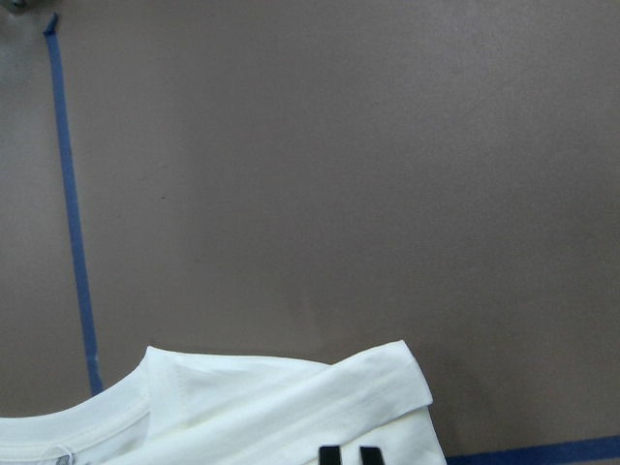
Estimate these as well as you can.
[request] From where this photo was taken, how far away is the point at (353,322) in inches? Answer in a sentence.
[reply] The distance between the lens and the point at (353,322) is 9.9 inches.
[request] Estimate how far from the lens the point at (592,300) is. Give it in inches. Answer in a sentence.
[reply] The camera is separated from the point at (592,300) by 8.6 inches.
[request] Need depth of the point at (453,221) from the camera. Give it in inches. Answer in a sentence.
[reply] The point at (453,221) is at a depth of 9.6 inches.
[request] Under 5 inches from the camera, the point at (176,369)?
[reply] No.
[request] Tell me how far into the scene the point at (269,406) sits, measured from the camera. Give it in inches. Answer in a sentence.
[reply] The point at (269,406) has a depth from the camera of 10.0 inches.
[request] Estimate how far from the lens the point at (394,58) is. Give it in inches. Answer in a sentence.
[reply] Relative to the camera, the point at (394,58) sits at a depth of 10.4 inches.
[request] What's the z-distance of the point at (147,180) from the camera in inches? Answer in a sentence.
[reply] The point at (147,180) sits 12.0 inches from the camera.
[request] Estimate the distance that separates the point at (269,406) and the point at (592,300). Give it in inches. Answer in a sentence.
[reply] A straight line from the point at (269,406) to the point at (592,300) would be 7.0 inches long.
